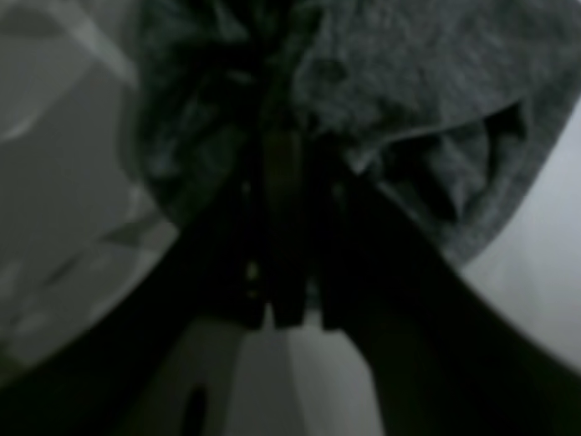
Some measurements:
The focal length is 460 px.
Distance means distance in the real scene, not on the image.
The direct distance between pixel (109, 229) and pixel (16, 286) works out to 35 mm.
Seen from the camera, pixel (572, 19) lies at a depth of 163 mm.
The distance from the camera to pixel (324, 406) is 165 mm.
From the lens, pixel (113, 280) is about 160 mm away.
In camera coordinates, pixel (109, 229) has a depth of 159 mm.
